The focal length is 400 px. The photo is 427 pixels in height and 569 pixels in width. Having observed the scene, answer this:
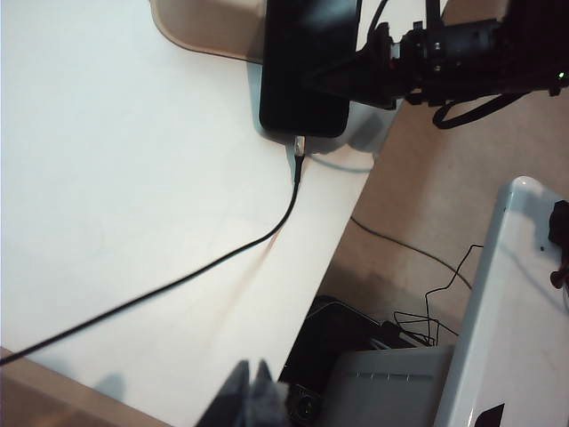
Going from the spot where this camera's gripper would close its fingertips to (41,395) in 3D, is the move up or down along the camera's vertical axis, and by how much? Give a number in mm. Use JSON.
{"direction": "down", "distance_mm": 63}

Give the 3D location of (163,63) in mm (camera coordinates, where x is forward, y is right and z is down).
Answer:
(375, -119, -140)

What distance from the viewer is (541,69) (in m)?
0.27

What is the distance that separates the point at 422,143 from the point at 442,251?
15.15 inches

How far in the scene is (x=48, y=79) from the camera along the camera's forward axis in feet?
1.11

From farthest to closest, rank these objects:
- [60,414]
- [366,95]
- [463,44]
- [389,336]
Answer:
[389,336], [366,95], [463,44], [60,414]

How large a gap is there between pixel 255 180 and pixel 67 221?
0.516ft

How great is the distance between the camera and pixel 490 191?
1.48 m

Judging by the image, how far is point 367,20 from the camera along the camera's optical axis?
1.549ft

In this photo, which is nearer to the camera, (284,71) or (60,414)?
(60,414)

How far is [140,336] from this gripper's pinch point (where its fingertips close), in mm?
246

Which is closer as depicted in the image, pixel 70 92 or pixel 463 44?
pixel 463 44

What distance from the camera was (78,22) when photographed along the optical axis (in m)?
0.36

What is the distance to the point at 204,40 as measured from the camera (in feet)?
1.26

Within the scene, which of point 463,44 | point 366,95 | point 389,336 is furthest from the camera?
point 389,336

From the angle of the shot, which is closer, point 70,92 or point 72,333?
point 72,333

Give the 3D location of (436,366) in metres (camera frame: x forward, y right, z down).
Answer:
(0.598, 0.214, 0.223)

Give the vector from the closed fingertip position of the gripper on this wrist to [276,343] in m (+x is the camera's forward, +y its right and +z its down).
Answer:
(0.247, -0.004, 0.071)

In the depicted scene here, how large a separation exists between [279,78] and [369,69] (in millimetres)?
85

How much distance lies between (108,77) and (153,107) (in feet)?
0.14

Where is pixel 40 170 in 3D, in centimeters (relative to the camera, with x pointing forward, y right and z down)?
(31.8, -19.7, -3.5)

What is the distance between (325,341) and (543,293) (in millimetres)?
620

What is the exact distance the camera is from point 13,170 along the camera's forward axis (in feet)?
1.02

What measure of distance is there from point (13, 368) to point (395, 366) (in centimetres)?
61.0

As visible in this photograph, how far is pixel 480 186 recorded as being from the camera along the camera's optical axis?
146.9 cm

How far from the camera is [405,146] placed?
1402mm

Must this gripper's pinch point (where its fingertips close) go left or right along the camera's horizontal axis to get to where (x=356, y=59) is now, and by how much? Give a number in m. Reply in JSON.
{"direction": "right", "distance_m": 0.061}
